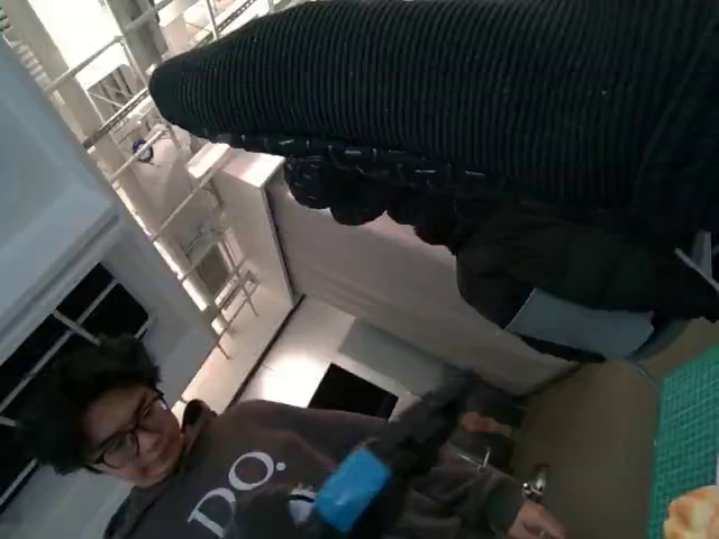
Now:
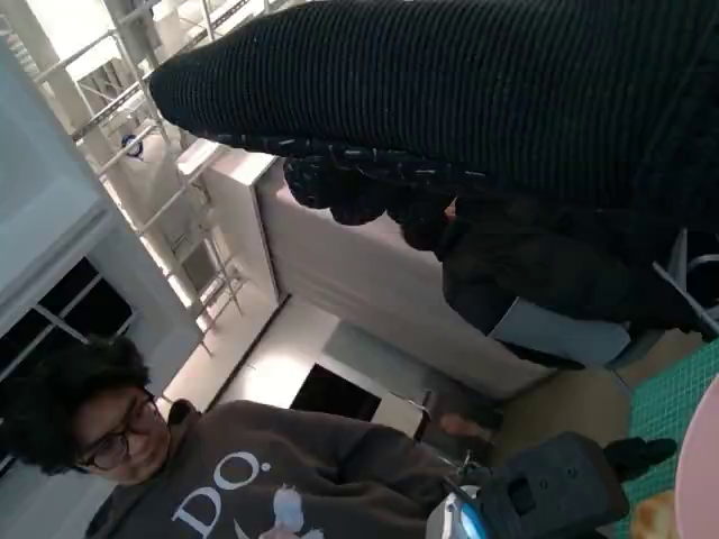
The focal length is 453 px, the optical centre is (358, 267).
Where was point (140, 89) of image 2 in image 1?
[149, 94]
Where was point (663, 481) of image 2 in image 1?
[698, 475]
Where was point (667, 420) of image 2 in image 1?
[700, 411]
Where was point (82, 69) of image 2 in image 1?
[91, 76]
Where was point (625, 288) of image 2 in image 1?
[646, 276]
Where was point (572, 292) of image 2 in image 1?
[591, 282]
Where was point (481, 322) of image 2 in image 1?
[497, 316]
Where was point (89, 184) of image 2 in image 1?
[101, 191]
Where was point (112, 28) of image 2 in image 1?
[119, 35]
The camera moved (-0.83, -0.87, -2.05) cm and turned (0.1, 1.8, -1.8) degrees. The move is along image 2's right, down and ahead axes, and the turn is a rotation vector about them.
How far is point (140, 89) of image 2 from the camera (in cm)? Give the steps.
Same point in image 1: (149, 94)
Lens distortion: small
Corrected for the turn = (149, 94) rotated by (-0.1, -1.8, 1.8) degrees = (137, 86)
Parallax in x = 137 - 140 = -3 px, too small to triangulate
Depth by eye ≈ 246.4 cm
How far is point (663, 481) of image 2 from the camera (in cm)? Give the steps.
Same point in image 1: (698, 475)
Lens distortion: small
Corrected for the turn = (698, 475) rotated by (-0.1, -1.8, 1.8) degrees = (670, 481)
Parallax in x = 670 - 663 = 7 px, too small to triangulate
Depth by eye ≈ 42.2 cm
